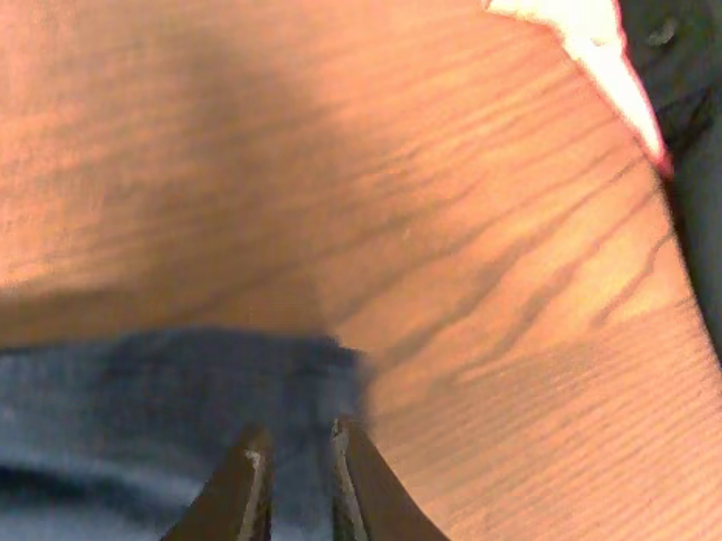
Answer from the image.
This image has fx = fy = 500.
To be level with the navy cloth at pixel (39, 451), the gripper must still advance 46 mm.
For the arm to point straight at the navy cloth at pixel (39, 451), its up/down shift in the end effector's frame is 43 mm down.
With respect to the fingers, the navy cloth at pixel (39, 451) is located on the left.
